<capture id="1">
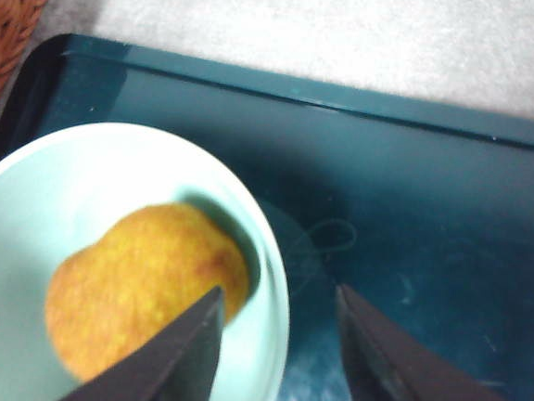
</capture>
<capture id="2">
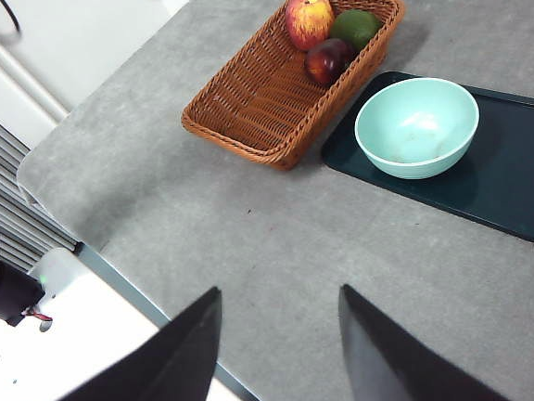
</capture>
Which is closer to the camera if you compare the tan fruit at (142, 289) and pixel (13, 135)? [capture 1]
Pretty sure it's the tan fruit at (142, 289).
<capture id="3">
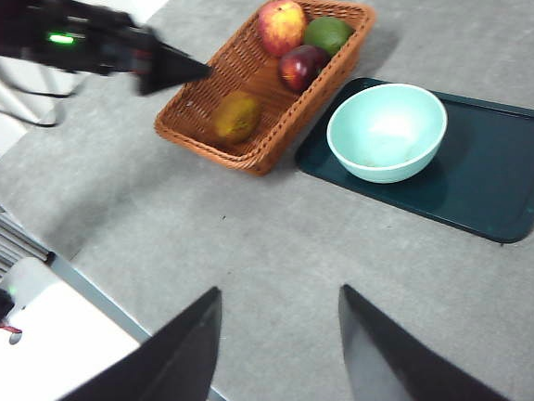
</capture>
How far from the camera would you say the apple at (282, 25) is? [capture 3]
Depth: 0.574 m.
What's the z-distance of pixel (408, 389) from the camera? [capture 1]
Depth: 0.071 m.
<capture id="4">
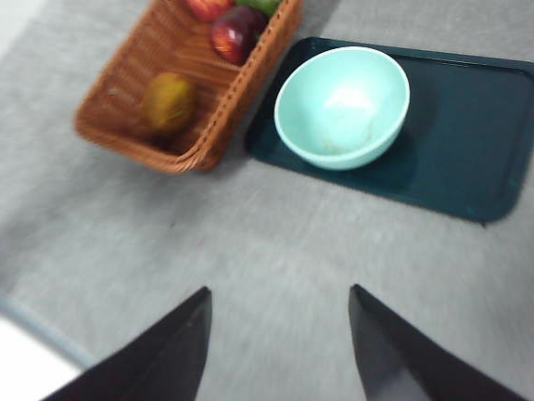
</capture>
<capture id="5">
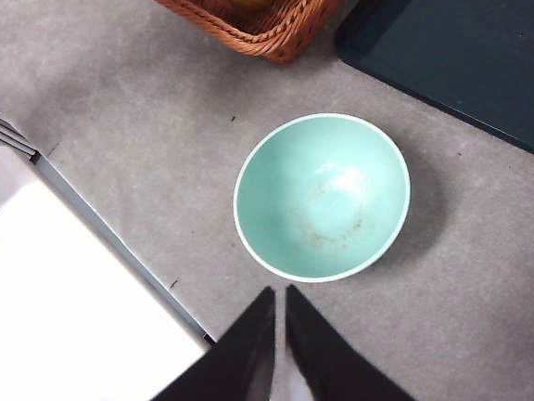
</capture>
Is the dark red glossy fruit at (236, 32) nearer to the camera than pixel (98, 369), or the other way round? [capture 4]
pixel (98, 369)
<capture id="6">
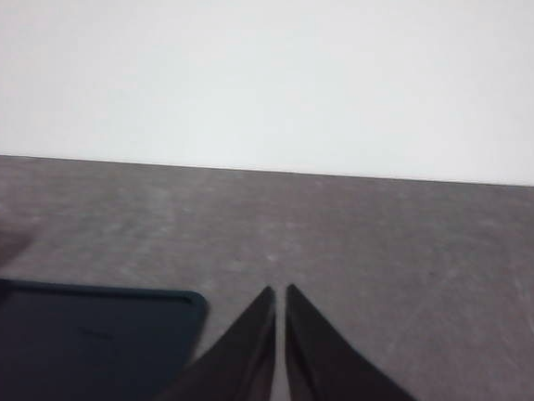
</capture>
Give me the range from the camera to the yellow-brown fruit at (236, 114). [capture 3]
The depth is 0.527 m.
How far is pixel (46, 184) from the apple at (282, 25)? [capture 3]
~0.430 m
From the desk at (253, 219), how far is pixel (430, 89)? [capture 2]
0.246 m or so.
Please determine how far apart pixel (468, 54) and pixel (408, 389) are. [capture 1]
Close to 0.150 m.
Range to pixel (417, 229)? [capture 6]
Roughly 0.563 m from the viewpoint.
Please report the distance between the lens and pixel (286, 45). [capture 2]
Pixel (286, 45) sits about 0.633 m away.
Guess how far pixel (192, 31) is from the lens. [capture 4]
Its depth is about 0.555 m.
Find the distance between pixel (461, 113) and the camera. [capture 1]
Somewhere near 0.163 m.
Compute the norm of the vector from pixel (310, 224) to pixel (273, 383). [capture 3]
Estimated: 0.167 m.
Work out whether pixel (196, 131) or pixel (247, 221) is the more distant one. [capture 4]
pixel (196, 131)
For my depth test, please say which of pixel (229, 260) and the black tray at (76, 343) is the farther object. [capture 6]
Pixel (229, 260) is deeper.
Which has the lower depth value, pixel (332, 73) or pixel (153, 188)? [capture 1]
Pixel (153, 188), I think.
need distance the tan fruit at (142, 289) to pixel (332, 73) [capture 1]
That's roughly 0.119 m.
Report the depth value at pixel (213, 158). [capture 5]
0.381 m, roughly.
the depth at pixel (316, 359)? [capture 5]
The depth is 0.081 m.
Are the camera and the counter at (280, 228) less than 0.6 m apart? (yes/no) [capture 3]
yes
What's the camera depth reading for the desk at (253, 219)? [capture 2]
Roughly 0.501 m.
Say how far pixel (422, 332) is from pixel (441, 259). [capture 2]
Approximately 0.073 m.
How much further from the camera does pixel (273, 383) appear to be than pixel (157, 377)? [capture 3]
0.306 m, approximately.
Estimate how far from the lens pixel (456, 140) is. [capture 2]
Roughly 0.430 m from the viewpoint.
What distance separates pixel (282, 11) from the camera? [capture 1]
I'd estimate 0.194 m.
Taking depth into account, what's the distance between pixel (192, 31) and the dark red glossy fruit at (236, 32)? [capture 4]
0.133 m
